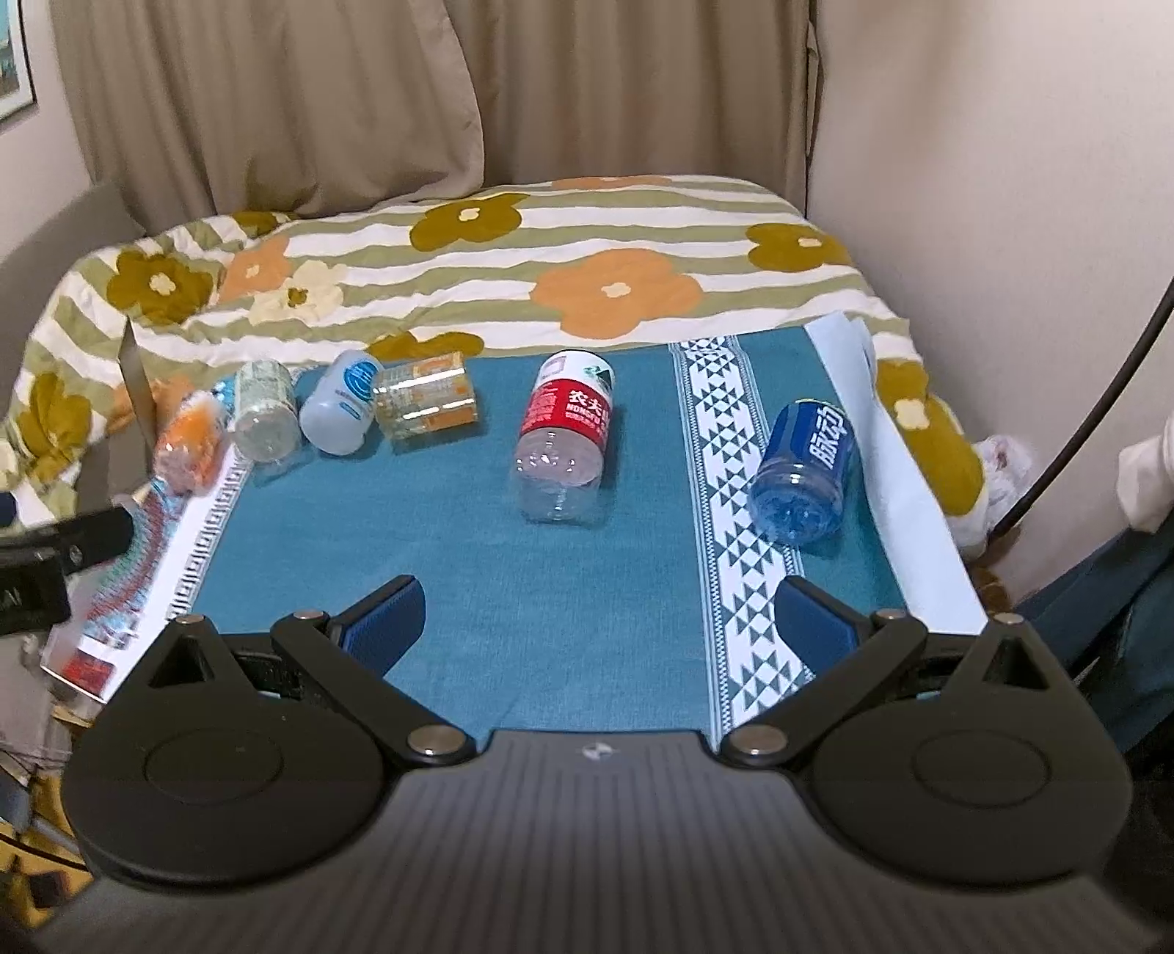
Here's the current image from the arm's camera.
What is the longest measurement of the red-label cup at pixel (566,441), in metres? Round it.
0.13
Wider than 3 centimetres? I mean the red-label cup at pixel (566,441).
Yes
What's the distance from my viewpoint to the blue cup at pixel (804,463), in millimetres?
324
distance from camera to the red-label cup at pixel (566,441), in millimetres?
363
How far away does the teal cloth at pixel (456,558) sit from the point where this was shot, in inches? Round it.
14
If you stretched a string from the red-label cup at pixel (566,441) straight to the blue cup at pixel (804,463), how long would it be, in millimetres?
155
